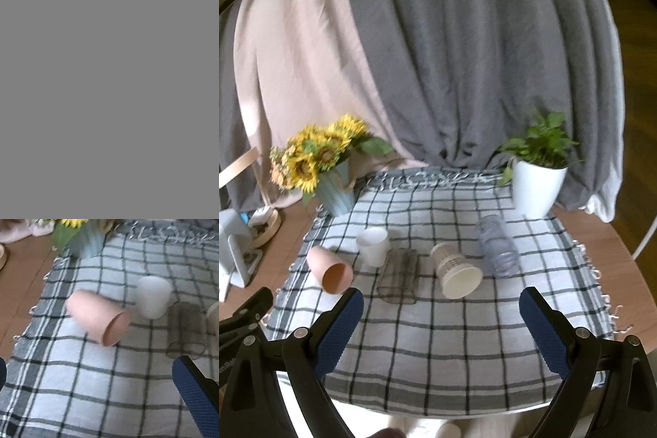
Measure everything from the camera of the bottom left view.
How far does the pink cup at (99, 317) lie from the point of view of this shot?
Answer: Somewhere near 12.6 inches.
